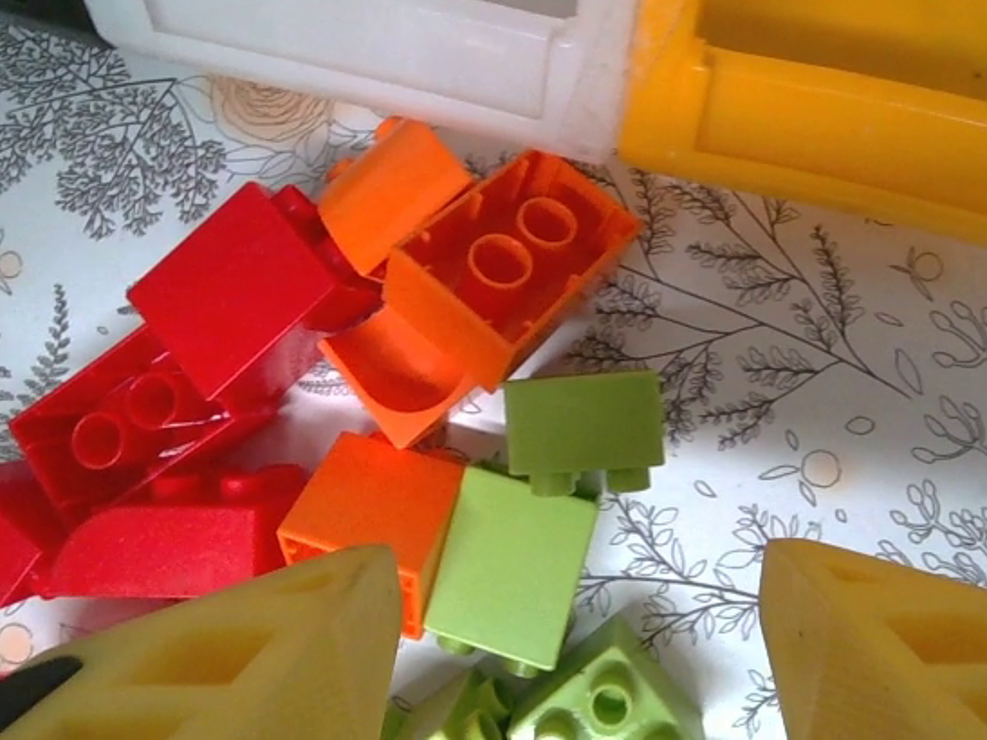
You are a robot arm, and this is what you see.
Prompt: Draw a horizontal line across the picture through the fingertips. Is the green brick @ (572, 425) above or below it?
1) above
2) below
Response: 1

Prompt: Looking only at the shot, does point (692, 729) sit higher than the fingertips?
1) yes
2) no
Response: 2

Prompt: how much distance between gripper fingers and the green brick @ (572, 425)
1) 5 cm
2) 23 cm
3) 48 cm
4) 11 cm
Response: 1

